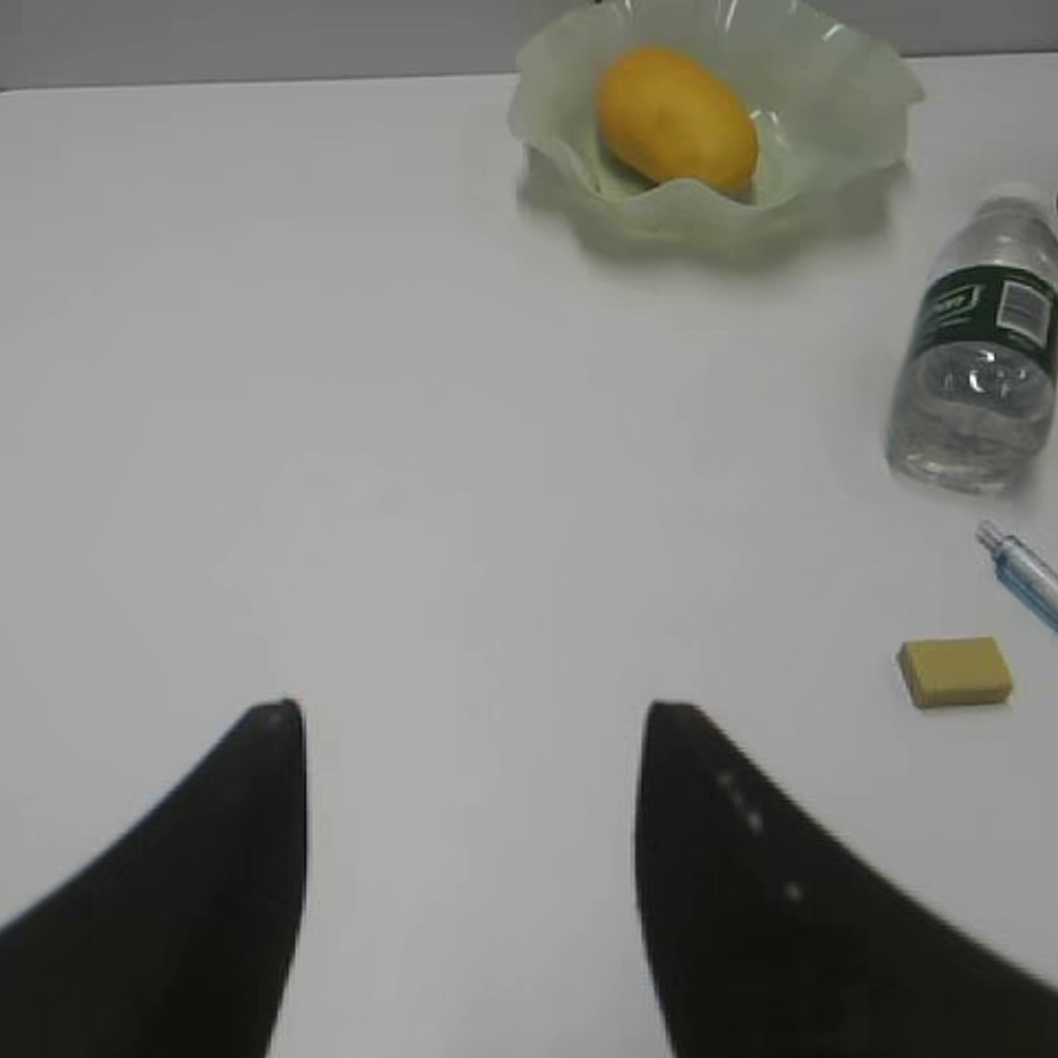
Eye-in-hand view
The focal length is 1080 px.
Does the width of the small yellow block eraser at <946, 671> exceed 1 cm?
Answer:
Yep
